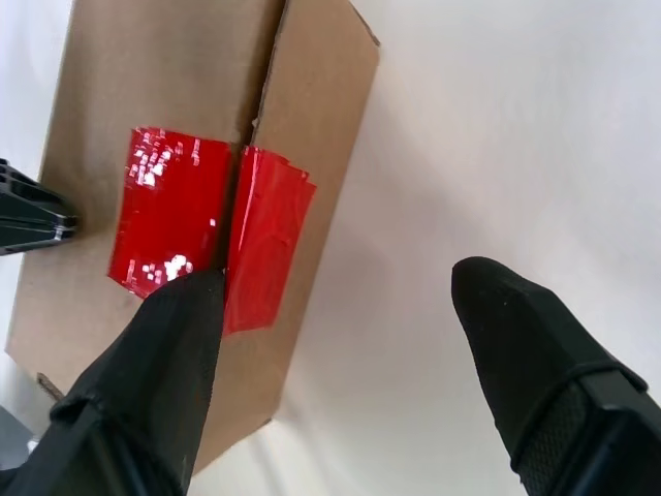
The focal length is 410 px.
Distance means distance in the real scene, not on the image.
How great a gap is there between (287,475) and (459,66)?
18.0 centimetres

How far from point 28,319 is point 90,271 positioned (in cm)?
4.1

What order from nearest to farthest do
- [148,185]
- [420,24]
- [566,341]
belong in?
[566,341] < [148,185] < [420,24]

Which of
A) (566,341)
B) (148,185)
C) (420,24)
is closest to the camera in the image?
(566,341)

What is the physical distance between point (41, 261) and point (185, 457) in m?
0.109

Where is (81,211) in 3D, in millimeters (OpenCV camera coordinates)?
(-79, -11, 132)

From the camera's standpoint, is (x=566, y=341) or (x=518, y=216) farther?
(x=518, y=216)

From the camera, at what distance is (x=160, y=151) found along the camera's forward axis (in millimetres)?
102

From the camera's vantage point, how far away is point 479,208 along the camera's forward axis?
5.35 inches

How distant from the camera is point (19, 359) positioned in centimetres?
14.9

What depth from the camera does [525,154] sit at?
13.0 cm

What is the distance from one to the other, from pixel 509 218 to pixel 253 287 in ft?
0.282

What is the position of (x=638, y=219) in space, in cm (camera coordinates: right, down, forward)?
(9.3, -0.7, 11.6)

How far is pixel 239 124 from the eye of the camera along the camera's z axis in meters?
0.100

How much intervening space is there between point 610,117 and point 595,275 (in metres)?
0.048

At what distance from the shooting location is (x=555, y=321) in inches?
2.63

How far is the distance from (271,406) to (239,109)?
125 mm

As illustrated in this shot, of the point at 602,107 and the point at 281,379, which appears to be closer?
the point at 602,107

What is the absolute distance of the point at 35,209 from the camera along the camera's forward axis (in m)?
0.119

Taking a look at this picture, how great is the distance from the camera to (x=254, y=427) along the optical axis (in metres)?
0.164

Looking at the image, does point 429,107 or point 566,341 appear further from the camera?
point 429,107

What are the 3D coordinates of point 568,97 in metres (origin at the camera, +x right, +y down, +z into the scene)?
(0.078, -0.046, 0.125)

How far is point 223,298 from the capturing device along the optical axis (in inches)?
3.97
